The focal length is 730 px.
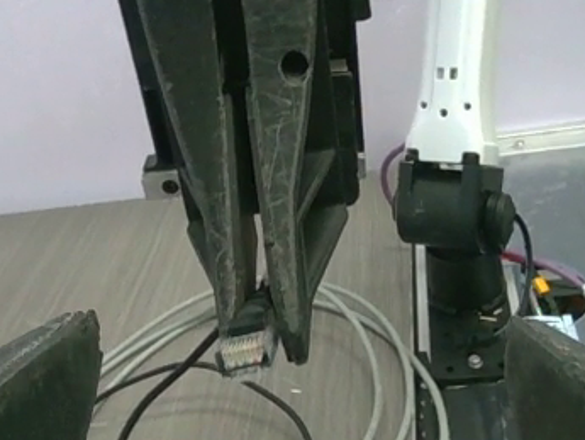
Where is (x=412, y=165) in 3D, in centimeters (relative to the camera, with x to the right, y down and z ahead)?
(9.3, -4.1, 56.1)

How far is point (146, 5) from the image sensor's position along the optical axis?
0.206 m

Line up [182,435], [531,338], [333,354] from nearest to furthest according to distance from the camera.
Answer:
[531,338] < [182,435] < [333,354]

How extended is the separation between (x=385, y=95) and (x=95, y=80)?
0.352 meters

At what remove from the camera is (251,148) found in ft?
0.669

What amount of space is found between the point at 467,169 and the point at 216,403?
277 mm

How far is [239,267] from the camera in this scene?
0.196 m

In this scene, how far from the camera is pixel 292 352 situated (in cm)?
19.4

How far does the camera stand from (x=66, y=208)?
101.4cm

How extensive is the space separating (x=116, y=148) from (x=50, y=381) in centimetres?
85.7

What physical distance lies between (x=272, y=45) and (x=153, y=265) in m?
0.626

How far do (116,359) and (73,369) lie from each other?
0.572m

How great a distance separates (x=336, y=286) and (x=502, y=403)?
21.6cm

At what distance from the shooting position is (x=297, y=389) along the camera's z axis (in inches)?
23.70

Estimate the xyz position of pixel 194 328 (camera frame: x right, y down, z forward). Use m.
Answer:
(-0.093, 0.104, 0.699)

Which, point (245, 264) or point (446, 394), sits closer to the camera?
point (245, 264)

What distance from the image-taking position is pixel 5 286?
0.831 meters

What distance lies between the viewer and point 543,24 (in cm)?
80.6

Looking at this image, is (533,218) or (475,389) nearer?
(475,389)

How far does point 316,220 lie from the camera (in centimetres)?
24.0

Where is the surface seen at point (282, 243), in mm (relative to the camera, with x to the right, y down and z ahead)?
(-3, 6, 196)

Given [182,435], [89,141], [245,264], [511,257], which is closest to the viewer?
[245,264]

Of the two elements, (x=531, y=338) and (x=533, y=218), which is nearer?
(x=531, y=338)
